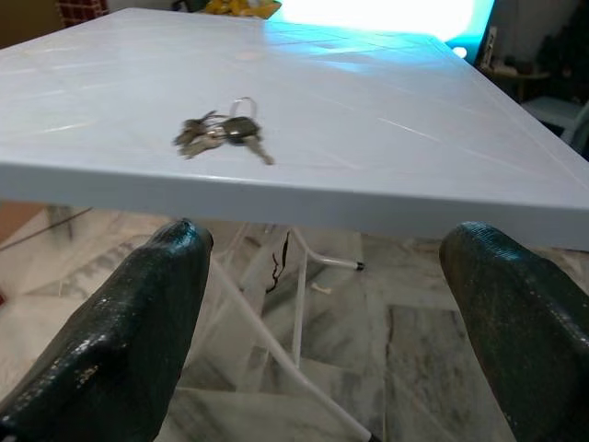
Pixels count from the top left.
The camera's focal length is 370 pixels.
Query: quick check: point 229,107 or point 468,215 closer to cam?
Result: Going with point 468,215.
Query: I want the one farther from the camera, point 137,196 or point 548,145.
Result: My answer is point 548,145.
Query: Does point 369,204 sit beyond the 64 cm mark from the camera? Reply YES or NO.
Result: NO
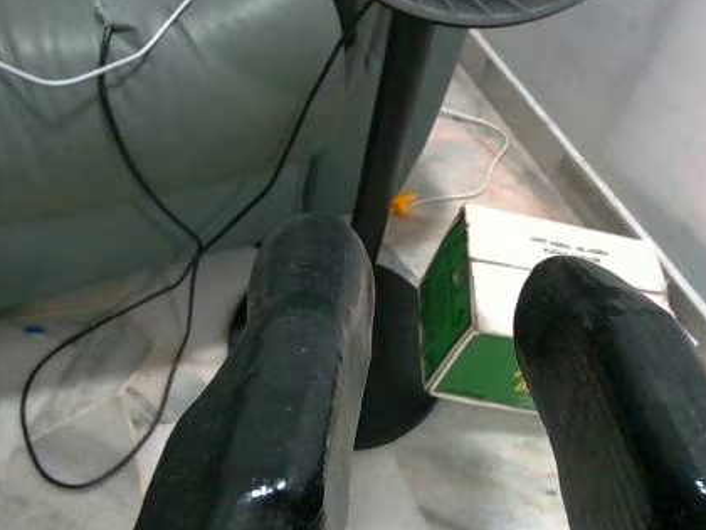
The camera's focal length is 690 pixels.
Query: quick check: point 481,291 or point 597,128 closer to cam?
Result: Going with point 481,291.
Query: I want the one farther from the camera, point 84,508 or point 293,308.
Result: My answer is point 84,508.
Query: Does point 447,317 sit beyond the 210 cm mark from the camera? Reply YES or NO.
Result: NO
